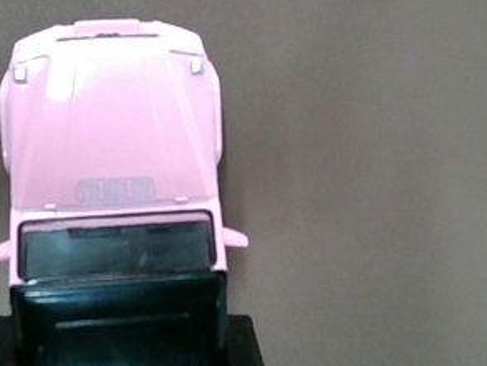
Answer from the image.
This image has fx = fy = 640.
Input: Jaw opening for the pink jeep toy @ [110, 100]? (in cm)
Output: Approximately 4.9 centimeters.
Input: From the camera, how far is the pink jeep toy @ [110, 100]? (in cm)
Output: Estimated at 14.1 centimeters.
